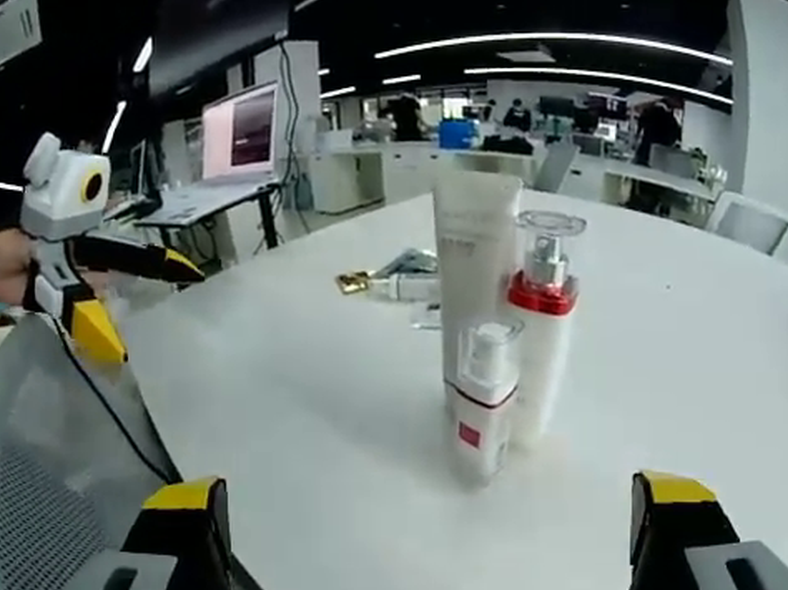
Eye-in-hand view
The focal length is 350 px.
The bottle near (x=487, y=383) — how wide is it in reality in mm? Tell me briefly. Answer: The bottle near (x=487, y=383) is roughly 32 millimeters across.
